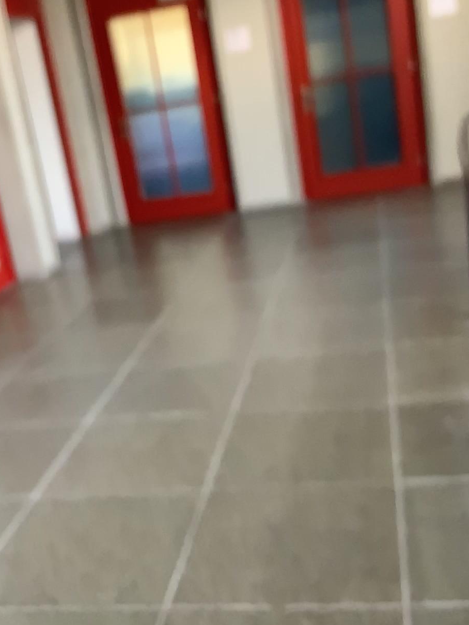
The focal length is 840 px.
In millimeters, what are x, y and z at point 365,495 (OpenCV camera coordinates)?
(446, 624, 2933)

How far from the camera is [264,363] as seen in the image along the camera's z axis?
4.22 metres

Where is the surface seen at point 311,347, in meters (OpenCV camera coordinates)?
(0.39, 0.18, 4.33)

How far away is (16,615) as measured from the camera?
8.34 feet

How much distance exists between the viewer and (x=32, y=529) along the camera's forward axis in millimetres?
3006

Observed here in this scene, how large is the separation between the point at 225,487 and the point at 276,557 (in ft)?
1.65

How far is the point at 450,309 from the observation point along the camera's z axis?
4628 millimetres

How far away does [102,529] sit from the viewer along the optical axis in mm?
2949

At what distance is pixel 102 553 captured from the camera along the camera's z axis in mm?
2809

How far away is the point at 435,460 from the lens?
3.09 meters

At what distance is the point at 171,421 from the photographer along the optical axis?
3.73 metres

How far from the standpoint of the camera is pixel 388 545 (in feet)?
8.66

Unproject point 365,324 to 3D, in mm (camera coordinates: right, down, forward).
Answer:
(699, 64, 4554)
